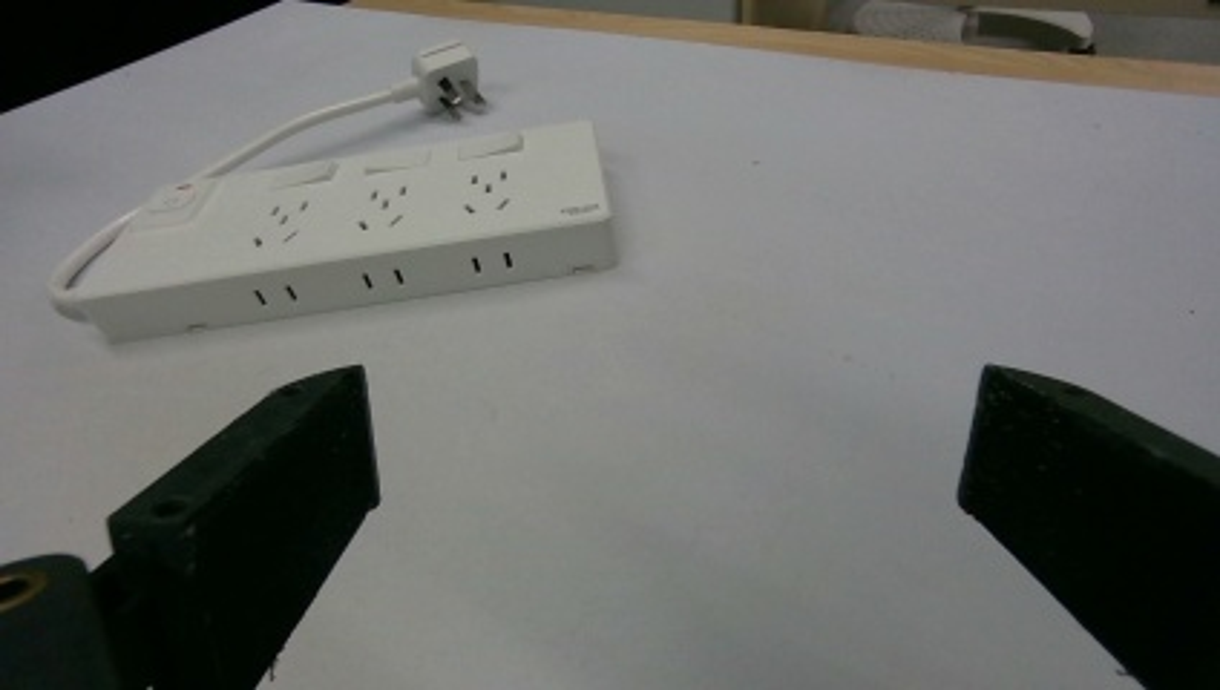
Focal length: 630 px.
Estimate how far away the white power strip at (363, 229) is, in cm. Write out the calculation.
True span: about 21.1 cm
Opposite edges: (86, 272), (604, 193)
Span in pixels = sqrt((604 - 86)^2 + (272 - 193)^2) = 524 px
Distance = focal length * true span / span in pixels = 630 * 21.1 / 524 = 25.4 cm
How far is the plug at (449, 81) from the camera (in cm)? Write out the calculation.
True span: about 3.5 cm
Opposite edges: (421, 90), (476, 73)
Span in pixels = sqrt((476 - 421)^2 + (90 - 73)^2) = 58 px
Distance = focal length * true span / span in pixels = 630 * 3.5 / 58 = 38.0 cm
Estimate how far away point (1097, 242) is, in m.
0.232
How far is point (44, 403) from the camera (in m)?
0.234
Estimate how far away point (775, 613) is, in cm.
15.1
